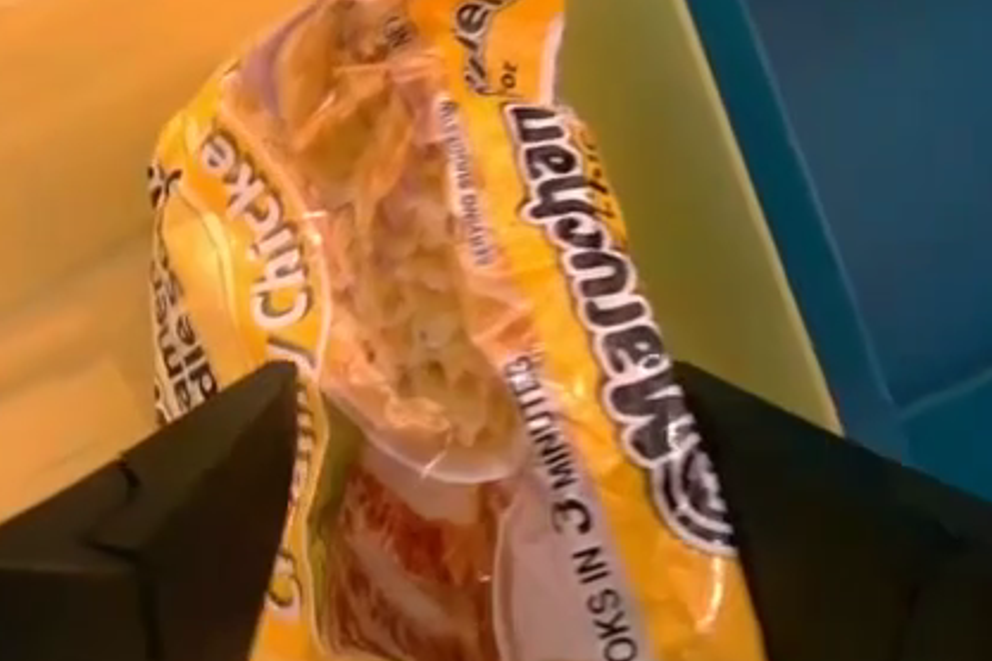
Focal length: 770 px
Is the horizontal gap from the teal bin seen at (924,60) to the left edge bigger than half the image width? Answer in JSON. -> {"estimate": "yes"}
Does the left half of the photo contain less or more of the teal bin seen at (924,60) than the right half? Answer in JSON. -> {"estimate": "less"}
